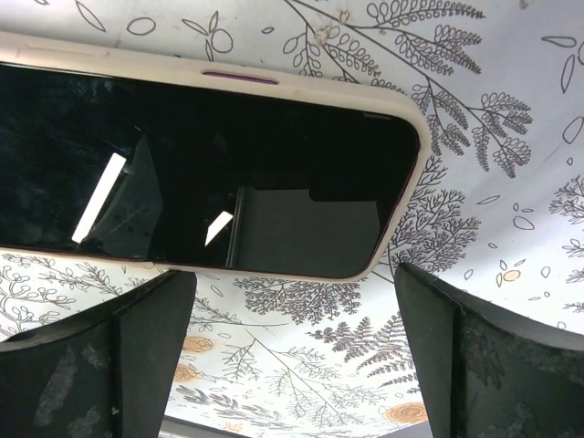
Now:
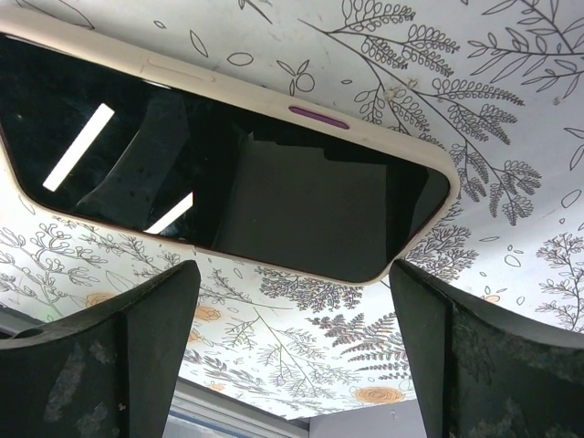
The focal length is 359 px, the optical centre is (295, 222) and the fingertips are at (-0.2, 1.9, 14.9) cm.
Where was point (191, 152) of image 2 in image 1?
[109, 148]
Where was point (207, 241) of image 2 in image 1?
[166, 254]
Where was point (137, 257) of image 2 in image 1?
[105, 290]
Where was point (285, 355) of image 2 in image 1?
[296, 380]
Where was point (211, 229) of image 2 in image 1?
[163, 239]
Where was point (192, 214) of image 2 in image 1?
[136, 224]
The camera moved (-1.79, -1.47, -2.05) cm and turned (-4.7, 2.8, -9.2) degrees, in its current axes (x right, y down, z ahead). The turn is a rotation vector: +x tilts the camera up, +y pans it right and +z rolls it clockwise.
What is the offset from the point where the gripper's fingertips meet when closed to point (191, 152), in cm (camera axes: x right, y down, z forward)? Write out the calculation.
Match in image 1: (109, 148)
Lens distortion: small
With the camera's turn undone = (109, 148) rotated by (4.7, -2.8, 9.2) degrees = (99, 82)
Parallax in x = 99 - 191 = -92 px
Pixels from centre = 99 - 295 = -196 px
Depth = (focal length * move right - pixels from centre * move ahead) / parallax = (359 * (-1.79) - (-196) * (-2.05)) / (-92) = (-642.61 - 401.8) / (-92) = -1044.41 / (-92) = 11.4 cm
Right of the camera = (x - centre x) * depth / focal length = (191 - 295) * 11.4 / 359 = -3.3 cm
Down from the camera = (y - centre y) * depth / focal length = (152 - 222) * 11.4 / 359 = -2.2 cm
From the fingertips = (right, down, depth) - fingertips = (-3.3, -2.2, 11.4) - (-0.2, 1.9, 14.9) = (-3.1, -4.1, -3.5) cm
Between the fingers? no
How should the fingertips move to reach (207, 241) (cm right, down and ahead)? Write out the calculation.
Match in image 1: (166, 254)
Lens distortion: small
With the camera's turn undone = (166, 254) rotated by (4.7, -2.8, 9.2) degrees = (145, 202)
Parallax in x = 145 - 207 = -62 px
Pixels from centre = 145 - 295 = -150 px
Depth = (focal length * move right - pixels from centre * move ahead) / parallax = (359 * (-1.79) - (-150) * (-2.05)) / (-62) = (-642.61 - 307.5) / (-62) = -950.11 / (-62) = 15.3 cm
Right of the camera = (x - centre x) * depth / focal length = (207 - 295) * 15.3 / 359 = -3.8 cm
Down from the camera = (y - centre y) * depth / focal length = (241 - 222) * 15.3 / 359 = 0.8 cm
From the fingertips = (right, down, depth) - fingertips = (-3.8, 0.8, 15.3) - (-0.2, 1.9, 14.9) = (-3.6, -1.1, 0.4) cm
Between the fingers? maybe
